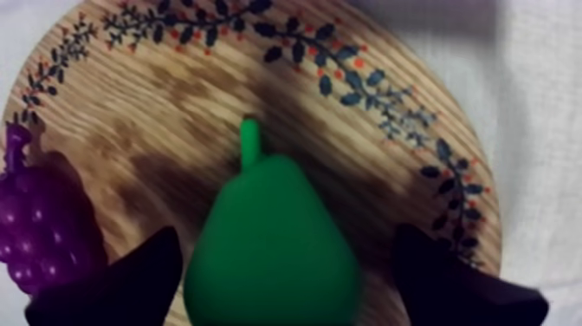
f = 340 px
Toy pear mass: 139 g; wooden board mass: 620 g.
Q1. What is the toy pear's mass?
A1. The toy pear's mass is 139 g.

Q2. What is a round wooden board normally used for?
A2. It is normally used for serving or cutting food.

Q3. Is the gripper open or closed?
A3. The gripper is open.

Q4. Find which of the pear at column 273, row 252 and the spot at column 320, row 108 lies farther from the camera.
A4. the spot at column 320, row 108

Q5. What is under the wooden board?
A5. A white cloth is under the wooden board.

